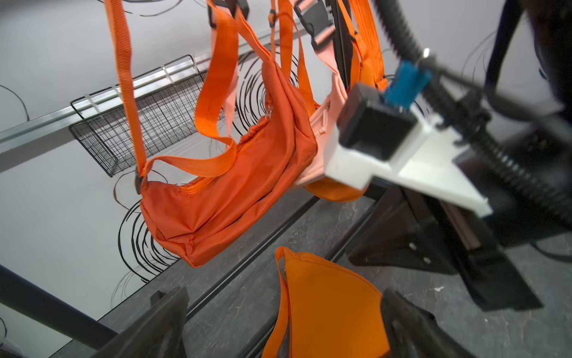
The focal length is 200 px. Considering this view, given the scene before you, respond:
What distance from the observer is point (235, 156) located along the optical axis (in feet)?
0.975

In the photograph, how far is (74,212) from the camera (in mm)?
474

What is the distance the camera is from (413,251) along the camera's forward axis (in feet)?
0.494

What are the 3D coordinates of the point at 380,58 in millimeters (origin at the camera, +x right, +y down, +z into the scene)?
(168, -199, 347)

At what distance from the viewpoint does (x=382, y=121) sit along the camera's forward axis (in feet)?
0.307

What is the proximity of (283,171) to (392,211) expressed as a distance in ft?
0.433

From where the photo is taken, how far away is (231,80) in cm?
28.8

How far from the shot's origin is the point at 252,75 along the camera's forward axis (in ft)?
2.055

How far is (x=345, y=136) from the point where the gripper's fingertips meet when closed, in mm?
78

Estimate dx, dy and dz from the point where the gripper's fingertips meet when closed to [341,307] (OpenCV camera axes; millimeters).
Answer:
(89, 132, 215)

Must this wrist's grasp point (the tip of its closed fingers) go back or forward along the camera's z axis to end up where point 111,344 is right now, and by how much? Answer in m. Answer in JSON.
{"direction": "back", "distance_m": 0.035}

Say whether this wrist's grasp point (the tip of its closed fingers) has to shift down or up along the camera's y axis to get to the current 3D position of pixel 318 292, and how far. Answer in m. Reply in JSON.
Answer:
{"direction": "down", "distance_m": 0.124}

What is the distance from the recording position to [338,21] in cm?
31.8

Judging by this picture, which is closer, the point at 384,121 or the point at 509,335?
the point at 384,121

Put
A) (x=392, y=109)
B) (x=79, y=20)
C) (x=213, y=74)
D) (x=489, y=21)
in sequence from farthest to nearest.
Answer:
(x=489, y=21)
(x=79, y=20)
(x=213, y=74)
(x=392, y=109)

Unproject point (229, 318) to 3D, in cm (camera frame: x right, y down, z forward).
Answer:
(-11.3, 26.4, 41.0)

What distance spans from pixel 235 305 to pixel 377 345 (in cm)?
28.3

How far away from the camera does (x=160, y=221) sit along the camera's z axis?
0.818ft

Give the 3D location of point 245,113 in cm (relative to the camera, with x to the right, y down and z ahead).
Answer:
(-12.5, -20.7, 65.0)

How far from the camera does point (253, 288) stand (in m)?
0.445

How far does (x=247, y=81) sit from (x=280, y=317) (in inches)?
23.26

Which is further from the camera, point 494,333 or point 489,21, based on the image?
point 489,21

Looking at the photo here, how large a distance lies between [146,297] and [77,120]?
1.387 feet

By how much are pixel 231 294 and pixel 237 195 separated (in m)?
0.282

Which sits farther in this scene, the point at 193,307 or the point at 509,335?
the point at 193,307

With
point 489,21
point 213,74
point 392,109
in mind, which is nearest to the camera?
point 392,109
